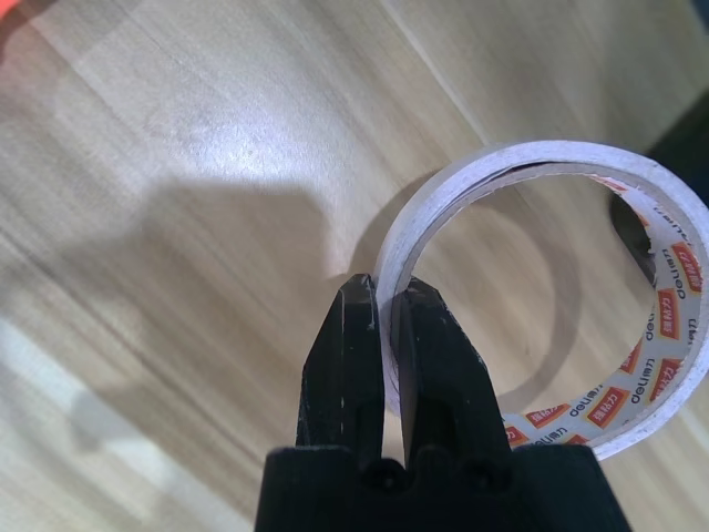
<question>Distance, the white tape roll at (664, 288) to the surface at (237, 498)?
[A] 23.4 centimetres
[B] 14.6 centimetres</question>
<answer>[B] 14.6 centimetres</answer>
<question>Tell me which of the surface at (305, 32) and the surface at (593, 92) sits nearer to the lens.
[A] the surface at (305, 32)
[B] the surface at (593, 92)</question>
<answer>[A] the surface at (305, 32)</answer>
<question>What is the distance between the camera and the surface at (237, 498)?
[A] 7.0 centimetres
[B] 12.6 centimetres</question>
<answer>[B] 12.6 centimetres</answer>
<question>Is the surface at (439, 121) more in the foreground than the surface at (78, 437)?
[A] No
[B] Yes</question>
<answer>[A] No</answer>
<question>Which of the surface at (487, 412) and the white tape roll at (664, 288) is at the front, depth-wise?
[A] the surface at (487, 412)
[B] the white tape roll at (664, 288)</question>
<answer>[A] the surface at (487, 412)</answer>
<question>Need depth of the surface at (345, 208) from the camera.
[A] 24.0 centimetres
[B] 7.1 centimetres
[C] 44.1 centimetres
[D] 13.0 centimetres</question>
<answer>[D] 13.0 centimetres</answer>
